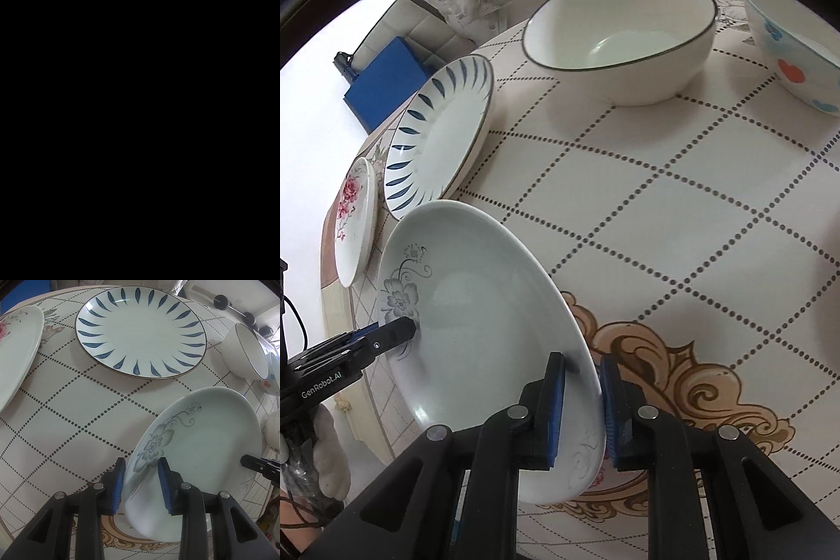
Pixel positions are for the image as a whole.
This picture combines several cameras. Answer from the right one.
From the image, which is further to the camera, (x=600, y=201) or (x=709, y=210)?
(x=600, y=201)

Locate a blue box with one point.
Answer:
(384, 82)

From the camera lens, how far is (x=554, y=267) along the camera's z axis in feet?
0.563

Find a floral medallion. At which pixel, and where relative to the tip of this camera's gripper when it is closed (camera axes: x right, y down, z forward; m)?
(691,375), offset (0.063, 0.012, 0.005)

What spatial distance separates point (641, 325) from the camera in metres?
0.146

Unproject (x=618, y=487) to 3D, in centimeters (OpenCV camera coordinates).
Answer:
(4.2, 15.8, 15.4)

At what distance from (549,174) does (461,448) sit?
0.163m

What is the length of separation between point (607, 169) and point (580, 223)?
0.123 feet

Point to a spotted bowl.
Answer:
(819, 56)

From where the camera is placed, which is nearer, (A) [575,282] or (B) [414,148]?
(A) [575,282]

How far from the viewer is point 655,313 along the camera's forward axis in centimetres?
14.1

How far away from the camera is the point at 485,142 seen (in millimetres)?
200

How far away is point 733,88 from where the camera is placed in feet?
0.351

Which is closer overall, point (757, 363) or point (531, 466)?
point (531, 466)

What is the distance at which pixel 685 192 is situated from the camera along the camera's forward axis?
0.130 metres

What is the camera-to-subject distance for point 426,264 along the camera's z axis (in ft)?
0.533

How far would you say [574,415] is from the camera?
0.112m

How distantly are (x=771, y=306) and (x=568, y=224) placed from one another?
5.17 inches

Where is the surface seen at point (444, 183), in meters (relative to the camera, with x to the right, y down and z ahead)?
(-0.108, -0.090, 0.219)

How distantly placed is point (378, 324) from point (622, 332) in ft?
0.639
